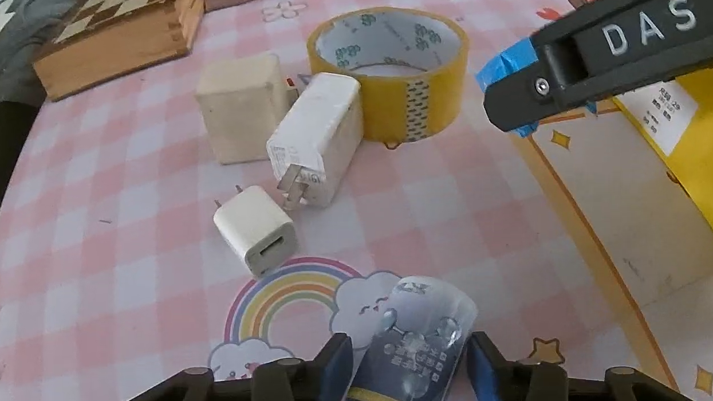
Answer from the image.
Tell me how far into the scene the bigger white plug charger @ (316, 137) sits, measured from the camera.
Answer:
17.8 cm
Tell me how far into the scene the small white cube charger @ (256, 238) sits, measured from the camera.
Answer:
17.0 cm
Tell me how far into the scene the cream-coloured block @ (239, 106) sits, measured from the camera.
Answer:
18.9 cm
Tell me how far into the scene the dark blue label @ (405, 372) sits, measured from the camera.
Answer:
12.8 cm
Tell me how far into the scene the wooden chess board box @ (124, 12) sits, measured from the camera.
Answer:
24.8 cm
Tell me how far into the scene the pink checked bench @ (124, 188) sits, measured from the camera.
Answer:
21.3 cm
